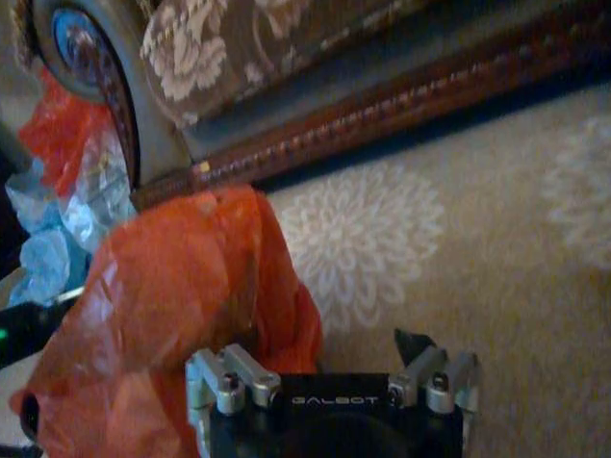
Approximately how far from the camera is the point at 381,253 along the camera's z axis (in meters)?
0.60

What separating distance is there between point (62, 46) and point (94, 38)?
10.4 centimetres

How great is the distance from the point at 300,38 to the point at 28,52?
2.416ft

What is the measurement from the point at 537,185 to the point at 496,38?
9.06 inches

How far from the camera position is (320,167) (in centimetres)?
95.0

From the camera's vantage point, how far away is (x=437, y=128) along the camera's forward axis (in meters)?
0.82

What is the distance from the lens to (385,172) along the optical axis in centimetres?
78.7

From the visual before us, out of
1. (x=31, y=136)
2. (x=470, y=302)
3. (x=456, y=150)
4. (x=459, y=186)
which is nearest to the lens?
(x=470, y=302)

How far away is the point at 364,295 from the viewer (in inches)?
21.70

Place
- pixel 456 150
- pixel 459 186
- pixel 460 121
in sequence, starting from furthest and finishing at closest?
pixel 460 121
pixel 456 150
pixel 459 186

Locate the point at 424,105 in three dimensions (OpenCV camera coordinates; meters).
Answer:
(0.259, -0.201, 0.680)

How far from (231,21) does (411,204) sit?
461mm

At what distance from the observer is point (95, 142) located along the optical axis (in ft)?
3.45

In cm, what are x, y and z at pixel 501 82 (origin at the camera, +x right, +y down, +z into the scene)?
(39.4, -22.1, 62.6)

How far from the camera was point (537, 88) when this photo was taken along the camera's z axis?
29.44 inches

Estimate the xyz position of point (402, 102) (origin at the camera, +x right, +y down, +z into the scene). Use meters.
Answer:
(0.214, -0.208, 0.690)

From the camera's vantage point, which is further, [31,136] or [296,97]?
[31,136]

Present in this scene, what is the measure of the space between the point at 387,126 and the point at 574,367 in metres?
0.49

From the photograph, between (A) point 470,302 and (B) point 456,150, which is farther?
(B) point 456,150

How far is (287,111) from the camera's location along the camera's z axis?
773 millimetres

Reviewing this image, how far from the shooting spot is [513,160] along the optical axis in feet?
2.04

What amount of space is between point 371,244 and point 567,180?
34.2 centimetres

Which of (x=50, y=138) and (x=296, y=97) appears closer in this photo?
(x=296, y=97)
